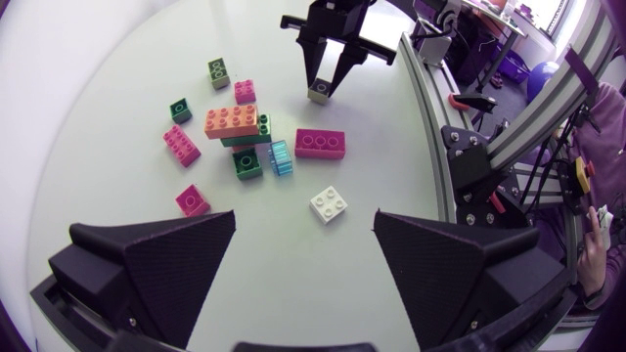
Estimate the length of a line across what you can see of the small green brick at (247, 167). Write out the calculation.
Actual size: about 3.7 cm
Endpoints: (243, 149), (250, 177)
Size in the image = sqrt((250 - 243)^2 + (177 - 149)^2) = 29 px
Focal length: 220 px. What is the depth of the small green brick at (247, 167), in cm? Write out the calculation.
Depth = focal length * actual size / size in the image = 220 * 3.7 / 29 = 28.1 cm
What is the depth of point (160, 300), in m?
0.048
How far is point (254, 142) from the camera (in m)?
0.275
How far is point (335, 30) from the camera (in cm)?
20.0
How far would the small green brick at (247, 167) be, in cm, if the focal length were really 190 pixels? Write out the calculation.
Depth = focal length * actual size / size in the image = 190 * 3.7 / 29 = 24.2 cm
